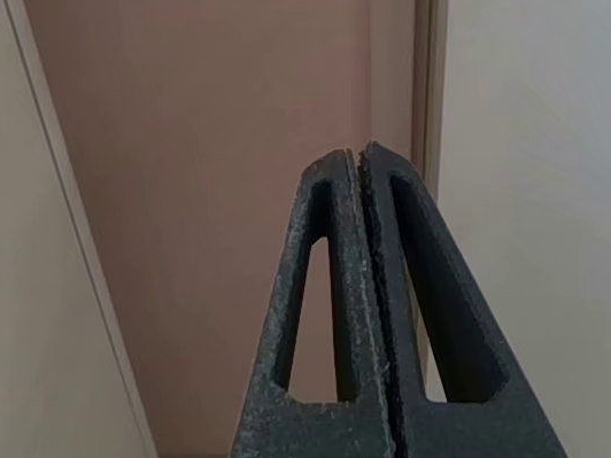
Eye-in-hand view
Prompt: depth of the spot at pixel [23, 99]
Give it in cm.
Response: The camera is 45.4 centimetres from the spot at pixel [23, 99].

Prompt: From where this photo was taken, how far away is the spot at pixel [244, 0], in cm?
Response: Looks like 57.9 centimetres.

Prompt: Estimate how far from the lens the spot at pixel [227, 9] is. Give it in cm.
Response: The depth is 58.4 centimetres.

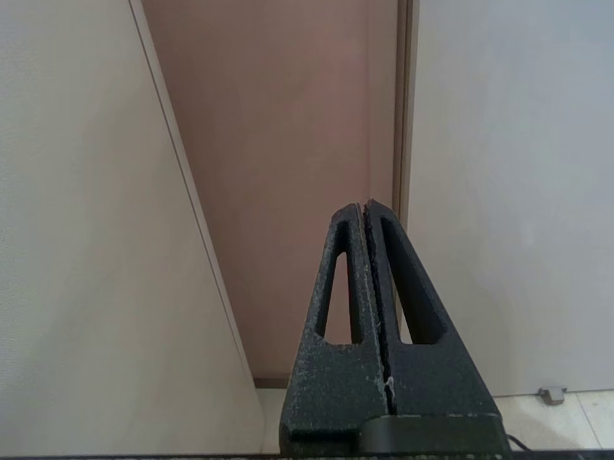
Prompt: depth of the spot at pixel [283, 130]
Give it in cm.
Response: The camera is 59.9 centimetres from the spot at pixel [283, 130].

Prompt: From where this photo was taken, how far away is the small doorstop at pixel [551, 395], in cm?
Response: Looks like 79.0 centimetres.

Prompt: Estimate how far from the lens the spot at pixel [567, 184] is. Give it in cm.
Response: The depth is 54.3 centimetres.

